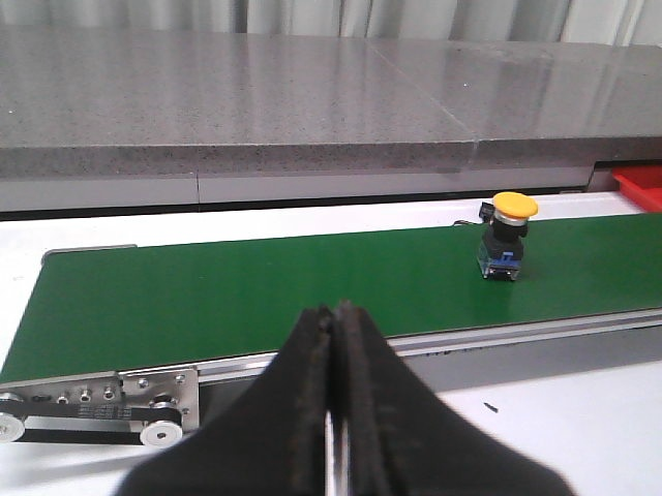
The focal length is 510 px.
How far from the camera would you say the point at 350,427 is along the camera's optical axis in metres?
0.081

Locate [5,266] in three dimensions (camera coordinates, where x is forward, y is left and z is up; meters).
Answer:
(0.541, 0.345, -0.043)

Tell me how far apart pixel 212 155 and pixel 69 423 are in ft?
1.174

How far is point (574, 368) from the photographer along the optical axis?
0.473m

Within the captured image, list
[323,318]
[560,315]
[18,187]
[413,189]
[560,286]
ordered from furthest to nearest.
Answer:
1. [413,189]
2. [18,187]
3. [560,286]
4. [560,315]
5. [323,318]

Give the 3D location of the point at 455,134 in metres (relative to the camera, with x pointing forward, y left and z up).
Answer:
(0.700, -0.171, 0.125)

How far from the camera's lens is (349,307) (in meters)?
0.116

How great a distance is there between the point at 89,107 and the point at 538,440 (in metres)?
0.649

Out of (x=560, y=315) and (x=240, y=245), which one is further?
(x=240, y=245)

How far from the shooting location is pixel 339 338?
0.353 feet

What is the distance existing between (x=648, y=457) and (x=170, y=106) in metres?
0.663

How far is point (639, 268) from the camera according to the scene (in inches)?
19.42

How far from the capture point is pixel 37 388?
1.090 ft

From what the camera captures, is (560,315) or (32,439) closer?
(32,439)

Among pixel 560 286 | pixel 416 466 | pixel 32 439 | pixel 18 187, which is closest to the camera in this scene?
pixel 416 466

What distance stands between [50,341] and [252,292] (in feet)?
0.496

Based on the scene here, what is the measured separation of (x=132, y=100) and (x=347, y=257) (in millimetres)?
429

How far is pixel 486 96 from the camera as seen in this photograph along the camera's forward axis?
869 millimetres

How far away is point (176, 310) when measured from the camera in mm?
404

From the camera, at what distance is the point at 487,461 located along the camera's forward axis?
0.204 feet

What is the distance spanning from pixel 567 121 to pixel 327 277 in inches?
20.82

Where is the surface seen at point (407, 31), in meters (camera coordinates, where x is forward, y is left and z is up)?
(1.274, -0.188, 0.484)

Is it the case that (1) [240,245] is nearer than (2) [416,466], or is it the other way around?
(2) [416,466]
